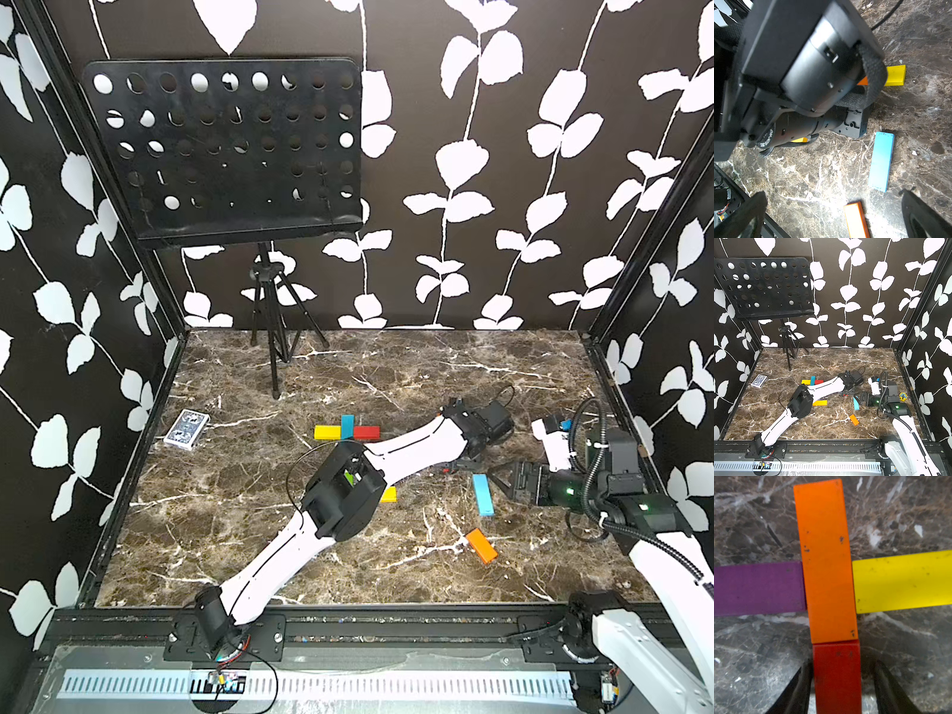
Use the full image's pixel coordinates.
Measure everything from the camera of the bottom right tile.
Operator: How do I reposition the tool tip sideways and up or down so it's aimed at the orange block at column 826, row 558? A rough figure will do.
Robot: left 8 mm / up 69 mm
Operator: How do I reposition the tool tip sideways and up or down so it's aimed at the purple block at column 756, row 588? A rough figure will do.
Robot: left 50 mm / up 53 mm
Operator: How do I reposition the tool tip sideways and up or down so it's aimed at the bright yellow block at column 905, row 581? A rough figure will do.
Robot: right 38 mm / up 58 mm
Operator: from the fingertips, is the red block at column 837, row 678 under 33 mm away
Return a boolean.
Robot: true
